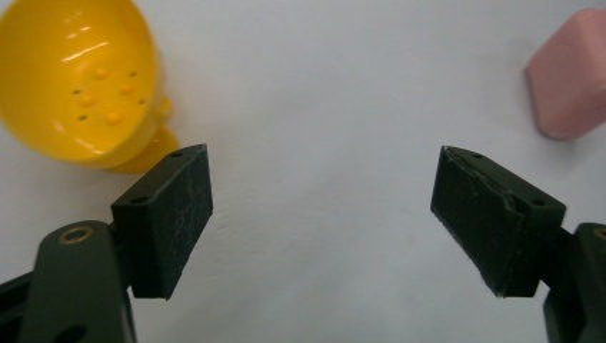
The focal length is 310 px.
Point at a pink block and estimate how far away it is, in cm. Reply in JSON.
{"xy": [566, 66], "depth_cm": 20.3}
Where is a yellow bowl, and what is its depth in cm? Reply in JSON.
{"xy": [87, 110], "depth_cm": 17.1}
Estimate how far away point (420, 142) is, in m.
0.21
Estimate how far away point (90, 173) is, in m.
0.18
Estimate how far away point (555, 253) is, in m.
0.07
